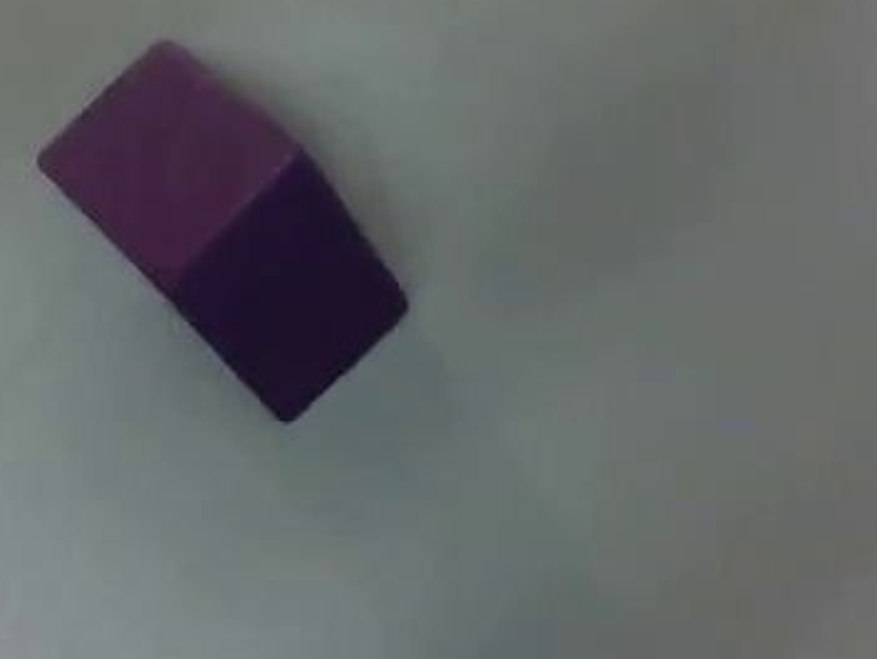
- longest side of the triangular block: 5.6 centimeters.
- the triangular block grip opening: 2.8 centimeters.
